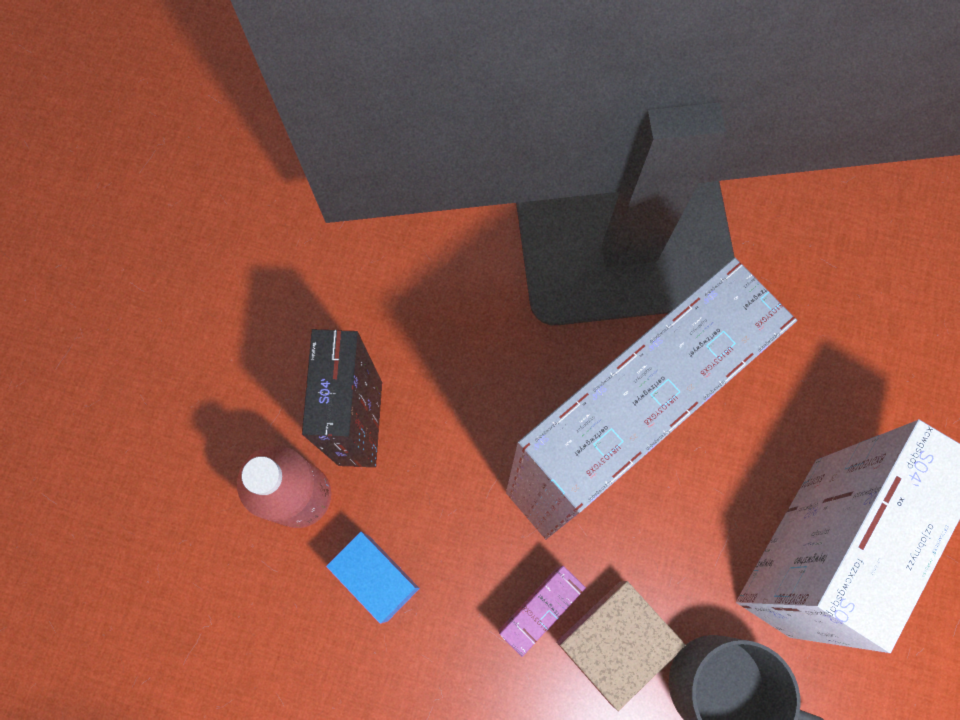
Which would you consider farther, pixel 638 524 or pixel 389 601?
pixel 638 524

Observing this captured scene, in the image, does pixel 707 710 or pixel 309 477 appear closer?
pixel 309 477

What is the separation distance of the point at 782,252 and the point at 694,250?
0.316 ft

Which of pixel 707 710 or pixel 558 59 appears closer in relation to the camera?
pixel 558 59

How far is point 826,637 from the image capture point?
0.721m

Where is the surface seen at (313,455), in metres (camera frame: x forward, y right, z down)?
(0.881, -0.167, 0.096)

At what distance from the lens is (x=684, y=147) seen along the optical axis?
0.677 metres

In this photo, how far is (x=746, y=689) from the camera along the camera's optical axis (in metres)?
0.820

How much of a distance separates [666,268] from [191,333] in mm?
499

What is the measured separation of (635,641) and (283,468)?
13.67 inches

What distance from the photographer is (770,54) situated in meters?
0.614

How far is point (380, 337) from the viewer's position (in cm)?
91.2

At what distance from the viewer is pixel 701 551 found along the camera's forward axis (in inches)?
33.69

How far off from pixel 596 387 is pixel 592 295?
34.7 cm

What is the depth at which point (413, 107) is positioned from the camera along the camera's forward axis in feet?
2.056

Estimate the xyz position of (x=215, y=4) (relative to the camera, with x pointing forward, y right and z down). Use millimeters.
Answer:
(1014, -305, -410)

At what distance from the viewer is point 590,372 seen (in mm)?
901
